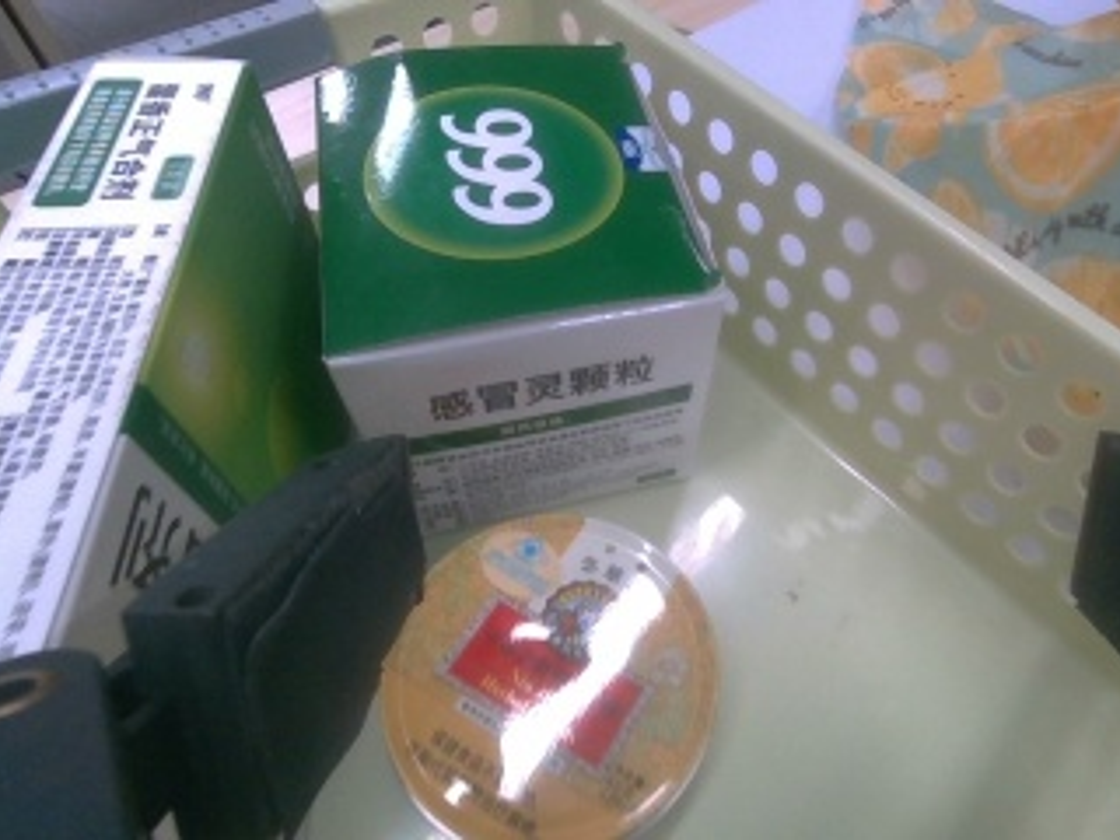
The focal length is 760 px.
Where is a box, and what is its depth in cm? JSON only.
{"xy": [526, 288], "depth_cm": 14.4}
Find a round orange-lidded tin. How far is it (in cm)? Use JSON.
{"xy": [551, 670], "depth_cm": 15.7}
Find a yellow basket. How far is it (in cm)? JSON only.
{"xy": [936, 712], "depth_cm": 18.3}
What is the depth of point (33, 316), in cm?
10.9
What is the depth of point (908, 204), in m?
0.161
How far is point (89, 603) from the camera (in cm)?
9.3
